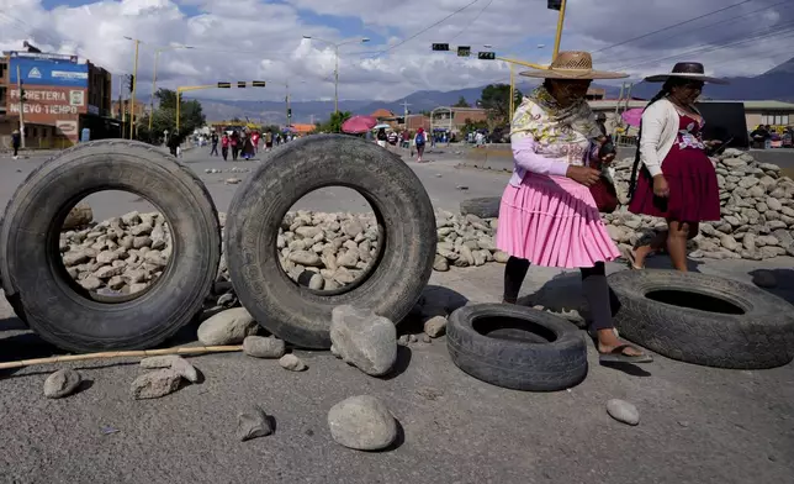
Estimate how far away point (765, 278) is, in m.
5.918
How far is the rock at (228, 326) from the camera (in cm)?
367.6
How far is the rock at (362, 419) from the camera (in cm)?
260.9
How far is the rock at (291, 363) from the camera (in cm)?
338.1
